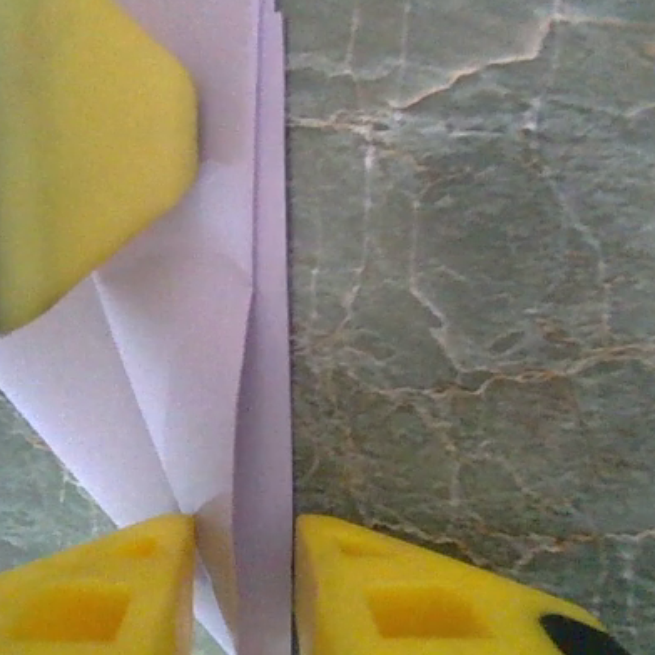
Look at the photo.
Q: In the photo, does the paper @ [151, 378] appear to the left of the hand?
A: yep
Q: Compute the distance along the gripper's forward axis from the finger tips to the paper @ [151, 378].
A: 13 millimeters
